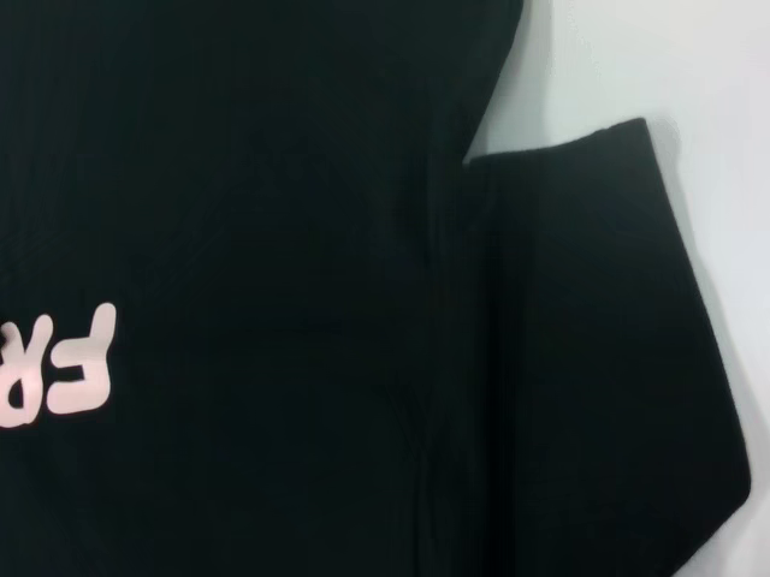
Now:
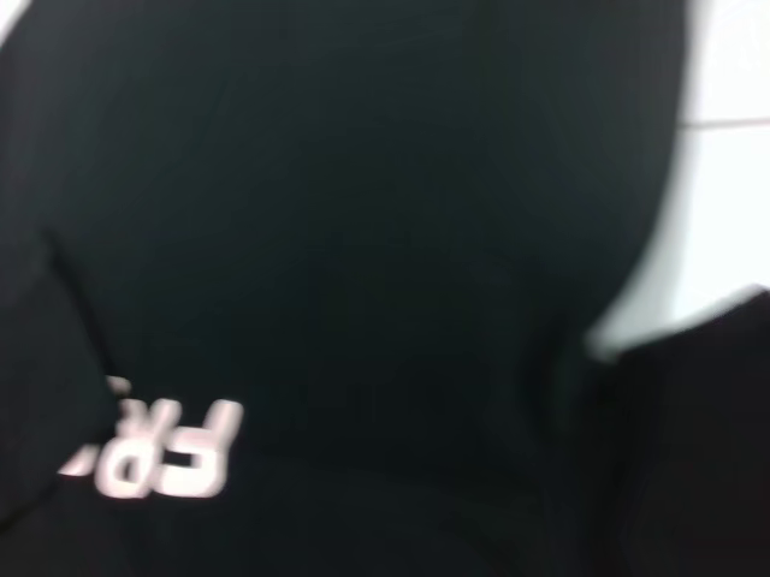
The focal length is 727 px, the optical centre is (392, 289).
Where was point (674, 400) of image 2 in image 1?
[560, 202]
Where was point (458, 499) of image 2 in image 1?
[351, 354]
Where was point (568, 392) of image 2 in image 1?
[451, 218]
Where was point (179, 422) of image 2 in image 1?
[56, 336]
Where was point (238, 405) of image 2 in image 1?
[117, 306]
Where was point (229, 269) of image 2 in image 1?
[89, 167]
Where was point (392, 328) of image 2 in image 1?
[265, 192]
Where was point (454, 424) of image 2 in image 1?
[338, 278]
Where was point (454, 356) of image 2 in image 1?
[331, 207]
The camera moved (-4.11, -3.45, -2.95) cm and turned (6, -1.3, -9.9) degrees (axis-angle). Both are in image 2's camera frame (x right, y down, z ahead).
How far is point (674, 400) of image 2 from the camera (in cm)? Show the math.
In image 1: (560, 202)
Lens distortion: small
With the camera's turn undone = (560, 202) rotated by (-6, 1.3, 9.9) degrees = (582, 309)
Parallax in x = 582 - 674 = -92 px
Pixels from centre = 582 - 392 = 190 px
Depth = (focal length * move right - pixels from centre * move ahead) / parallax = (727 * (-4.11) - 190 * (-2.95)) / (-92) = (-2987.97 - (-560.5)) / (-92) = -2427.47 / (-92) = 26.4 cm
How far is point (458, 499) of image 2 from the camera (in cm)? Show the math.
In image 1: (351, 354)
Lens distortion: small
With the camera's turn undone = (351, 354) rotated by (-6, 1.3, 9.9) degrees = (350, 424)
Parallax in x = 350 - 458 = -108 px
Pixels from centre = 350 - 392 = -42 px
Depth = (focal length * move right - pixels from centre * move ahead) / parallax = (727 * (-4.11) - (-42) * (-2.95)) / (-108) = (-2987.97 - 123.9) / (-108) = -3111.87 / (-108) = 28.8 cm
